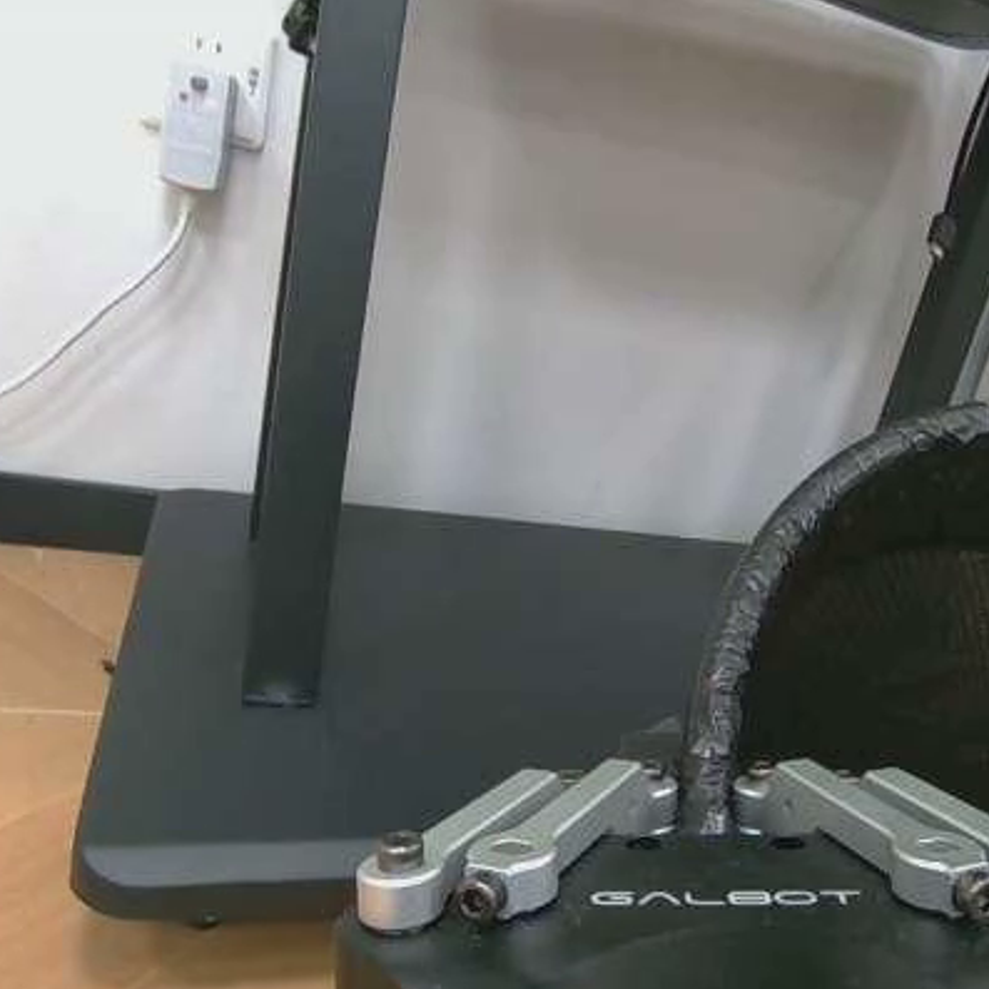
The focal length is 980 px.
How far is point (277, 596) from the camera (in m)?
0.536
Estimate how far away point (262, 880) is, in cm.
44.6
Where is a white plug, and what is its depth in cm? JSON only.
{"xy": [200, 98], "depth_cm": 68.7}
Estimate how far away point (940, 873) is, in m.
0.130
